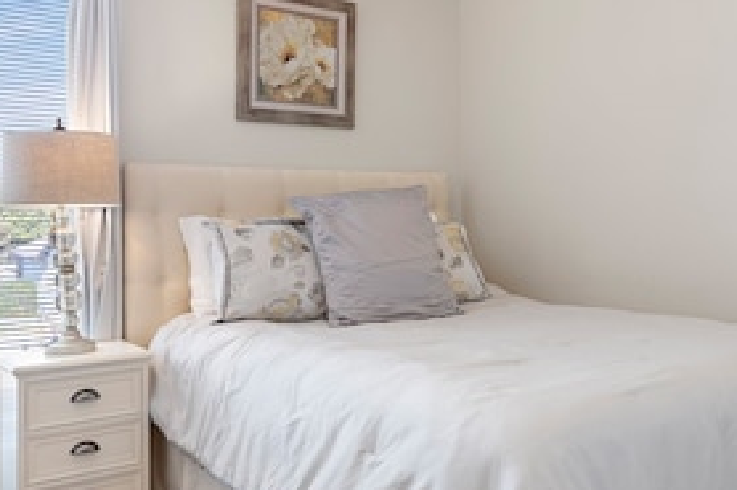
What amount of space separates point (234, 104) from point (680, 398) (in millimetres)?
2495

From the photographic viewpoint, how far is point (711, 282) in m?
3.20

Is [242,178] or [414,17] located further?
[414,17]

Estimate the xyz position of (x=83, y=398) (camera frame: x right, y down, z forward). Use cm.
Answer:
(-95, 51, 283)

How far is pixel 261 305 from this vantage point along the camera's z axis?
3.04 m

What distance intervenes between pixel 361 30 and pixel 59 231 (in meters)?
1.82

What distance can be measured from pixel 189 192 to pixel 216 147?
13.8 inches

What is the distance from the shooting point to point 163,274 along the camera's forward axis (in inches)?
133

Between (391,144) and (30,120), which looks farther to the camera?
(391,144)

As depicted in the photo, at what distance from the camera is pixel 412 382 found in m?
2.00

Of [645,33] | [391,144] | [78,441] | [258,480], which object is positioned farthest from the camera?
[391,144]

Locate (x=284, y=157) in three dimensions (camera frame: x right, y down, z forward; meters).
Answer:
(-0.39, -0.43, 3.91)

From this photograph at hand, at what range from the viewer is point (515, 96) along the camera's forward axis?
162 inches

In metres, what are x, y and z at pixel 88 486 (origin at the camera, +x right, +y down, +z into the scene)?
(-0.93, 0.81, 2.85)

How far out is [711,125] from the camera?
125 inches

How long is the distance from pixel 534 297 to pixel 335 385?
2.13 meters

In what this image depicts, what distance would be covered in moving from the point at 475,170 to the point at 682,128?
1.33 meters

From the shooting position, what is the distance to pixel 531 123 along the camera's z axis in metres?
4.02

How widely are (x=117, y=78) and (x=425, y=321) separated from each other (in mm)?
1607

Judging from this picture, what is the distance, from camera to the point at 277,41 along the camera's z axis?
3.81 meters

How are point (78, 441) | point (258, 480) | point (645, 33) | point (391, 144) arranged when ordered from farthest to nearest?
point (391, 144) > point (645, 33) > point (78, 441) > point (258, 480)

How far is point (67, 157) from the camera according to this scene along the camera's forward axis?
9.15ft

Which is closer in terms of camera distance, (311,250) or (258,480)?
(258,480)
